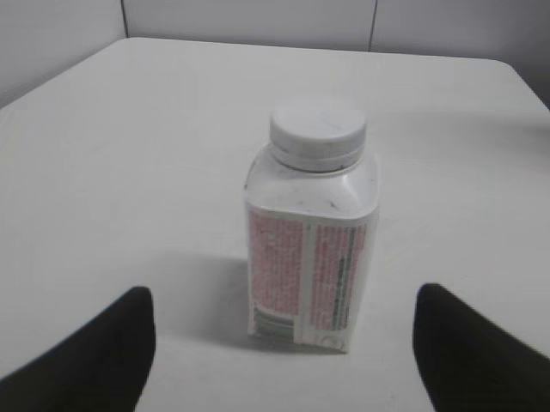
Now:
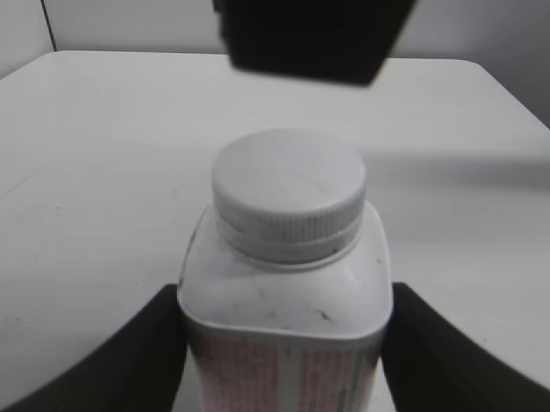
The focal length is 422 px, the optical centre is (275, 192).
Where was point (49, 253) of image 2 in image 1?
[133, 194]
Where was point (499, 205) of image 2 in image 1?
[499, 183]
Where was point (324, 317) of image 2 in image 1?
[332, 205]
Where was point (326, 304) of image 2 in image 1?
[334, 198]
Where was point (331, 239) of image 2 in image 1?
[339, 158]
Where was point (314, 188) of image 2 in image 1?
[331, 127]
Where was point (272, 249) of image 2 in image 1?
[304, 162]
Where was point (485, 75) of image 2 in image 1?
[512, 74]
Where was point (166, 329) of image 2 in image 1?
on the gripper
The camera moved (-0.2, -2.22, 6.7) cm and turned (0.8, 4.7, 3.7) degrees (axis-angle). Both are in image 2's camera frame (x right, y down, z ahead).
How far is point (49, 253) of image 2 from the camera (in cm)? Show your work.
In image 1: (133, 194)
Lens distortion: small
With the camera's turn undone = (133, 194) rotated by (-0.8, -4.7, -3.7) degrees = (94, 211)
Disparity in x = 94 - 49 = 45 px
Pixels from centre = 94 - 275 = -181 px
Depth = (focal length * move right - pixels from centre * move ahead) / disparity = (422 * (-0.2) - (-181) * 6.7) / 45 = (-84.4 - (-1212.7)) / 45 = 1128.3 / 45 = 25.1 cm
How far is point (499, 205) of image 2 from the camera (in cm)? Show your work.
In image 1: (499, 183)
Lens distortion: small
With the camera's turn undone = (499, 183) rotated by (-0.8, -4.7, -3.7) degrees = (456, 176)
Disparity in x = 456 - 499 = -43 px
Pixels from centre = 456 - 275 = 181 px
Depth = (focal length * move right - pixels from centre * move ahead) / disparity = (422 * (-0.2) - 181 * 6.7) / (-43) = (-84.4 - 1212.7) / (-43) = -1297.1 / (-43) = 30.2 cm
